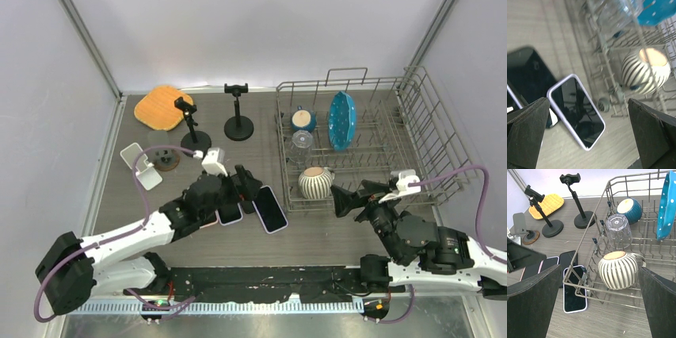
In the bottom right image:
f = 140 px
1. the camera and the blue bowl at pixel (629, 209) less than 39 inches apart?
Yep
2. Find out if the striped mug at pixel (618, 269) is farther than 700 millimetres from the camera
Nope
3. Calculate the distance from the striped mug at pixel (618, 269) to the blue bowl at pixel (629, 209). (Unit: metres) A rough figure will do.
That's roughly 0.23 metres.
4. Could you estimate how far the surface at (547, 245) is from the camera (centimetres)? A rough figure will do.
64 centimetres.
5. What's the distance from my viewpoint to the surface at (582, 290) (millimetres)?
It's 441 millimetres away.
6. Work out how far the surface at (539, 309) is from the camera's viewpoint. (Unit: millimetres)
It's about 103 millimetres away.
